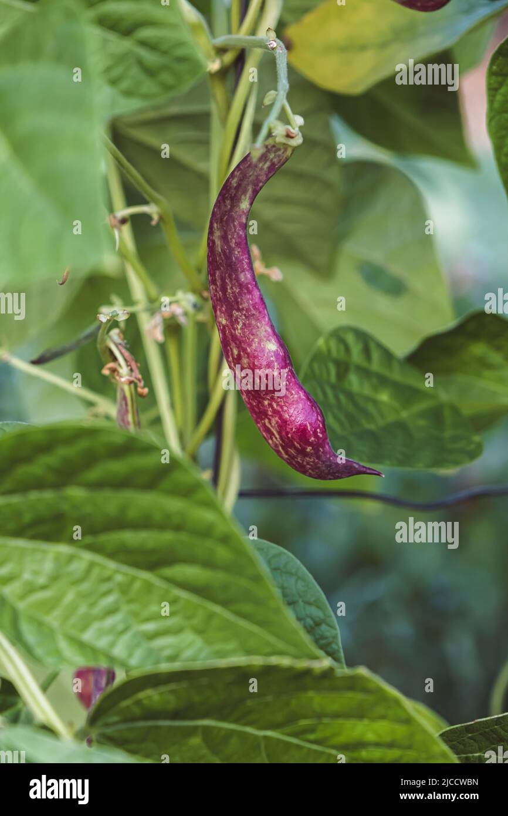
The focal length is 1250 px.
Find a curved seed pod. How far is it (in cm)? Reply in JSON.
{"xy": [259, 333], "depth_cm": 40.0}
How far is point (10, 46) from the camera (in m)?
0.342
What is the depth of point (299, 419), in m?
0.412
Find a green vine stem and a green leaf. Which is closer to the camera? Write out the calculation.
Green vine stem: pixel (144, 320), depth ≈ 52.0 cm
Green leaf: pixel (265, 715), depth ≈ 37.9 cm
Depths: 37.9 < 52.0
Closer: green leaf
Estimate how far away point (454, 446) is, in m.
0.522
